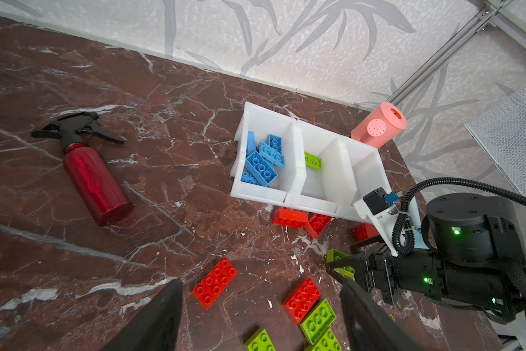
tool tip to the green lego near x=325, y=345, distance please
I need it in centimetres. about 31.3 cm
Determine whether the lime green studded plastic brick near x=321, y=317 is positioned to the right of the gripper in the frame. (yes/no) yes
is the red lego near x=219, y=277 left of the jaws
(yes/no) yes
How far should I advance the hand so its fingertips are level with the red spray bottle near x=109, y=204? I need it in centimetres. about 16.7 cm
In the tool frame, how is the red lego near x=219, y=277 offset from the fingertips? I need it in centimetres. left: 6.1 cm, then down: 17.7 cm, then forward: 14.7 cm
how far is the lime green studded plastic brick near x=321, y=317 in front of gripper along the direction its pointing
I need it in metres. about 0.142 m
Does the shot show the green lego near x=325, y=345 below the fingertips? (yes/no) yes
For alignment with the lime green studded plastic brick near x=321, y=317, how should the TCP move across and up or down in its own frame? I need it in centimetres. right: 10.4 cm, then down: 26.5 cm
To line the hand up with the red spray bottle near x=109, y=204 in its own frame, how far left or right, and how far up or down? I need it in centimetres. left: 20.0 cm, then down: 6.6 cm
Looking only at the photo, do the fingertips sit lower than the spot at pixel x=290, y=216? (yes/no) yes
